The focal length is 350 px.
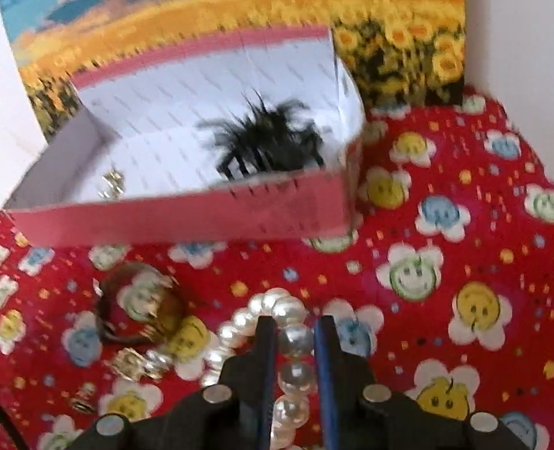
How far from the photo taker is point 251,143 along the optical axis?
0.237 meters

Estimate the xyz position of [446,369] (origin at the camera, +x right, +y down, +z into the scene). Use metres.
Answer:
(0.082, 0.070, 0.147)

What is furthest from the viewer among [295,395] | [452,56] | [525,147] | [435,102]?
[435,102]

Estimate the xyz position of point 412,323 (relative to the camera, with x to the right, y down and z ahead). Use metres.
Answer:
(0.070, 0.051, 0.168)

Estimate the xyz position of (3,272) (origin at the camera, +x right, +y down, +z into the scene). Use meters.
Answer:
(-0.255, 0.041, 0.253)

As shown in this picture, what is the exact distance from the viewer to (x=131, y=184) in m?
0.292

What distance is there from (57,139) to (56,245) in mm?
122

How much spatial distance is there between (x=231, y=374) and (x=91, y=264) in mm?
198

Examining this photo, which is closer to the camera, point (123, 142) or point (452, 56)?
point (452, 56)

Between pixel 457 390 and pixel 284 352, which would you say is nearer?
pixel 284 352

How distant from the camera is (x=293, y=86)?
0.308m

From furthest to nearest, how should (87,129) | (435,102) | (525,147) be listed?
(87,129), (435,102), (525,147)

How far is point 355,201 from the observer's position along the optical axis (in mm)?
222

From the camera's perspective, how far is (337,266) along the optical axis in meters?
0.200

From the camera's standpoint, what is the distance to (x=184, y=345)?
184 mm

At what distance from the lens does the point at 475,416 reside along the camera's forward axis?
62mm

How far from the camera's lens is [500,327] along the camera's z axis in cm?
15.3

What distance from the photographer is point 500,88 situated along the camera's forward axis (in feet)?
1.068

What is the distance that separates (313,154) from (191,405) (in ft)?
0.599

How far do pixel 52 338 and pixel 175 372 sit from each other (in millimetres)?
104

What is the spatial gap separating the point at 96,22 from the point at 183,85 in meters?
0.123

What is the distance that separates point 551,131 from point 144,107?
494 mm

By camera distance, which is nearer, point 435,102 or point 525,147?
point 525,147
